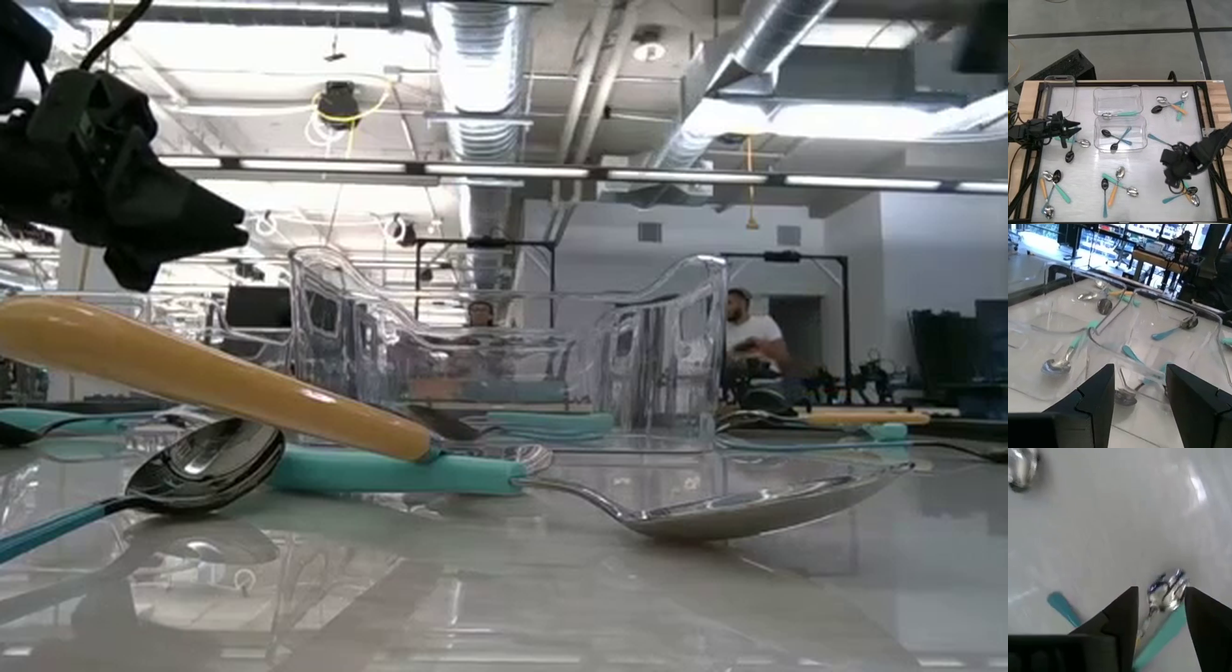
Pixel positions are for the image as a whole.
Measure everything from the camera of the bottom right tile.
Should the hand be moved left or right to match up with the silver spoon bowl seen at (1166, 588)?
Right

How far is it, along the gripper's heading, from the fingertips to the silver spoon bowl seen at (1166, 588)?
12.3 cm

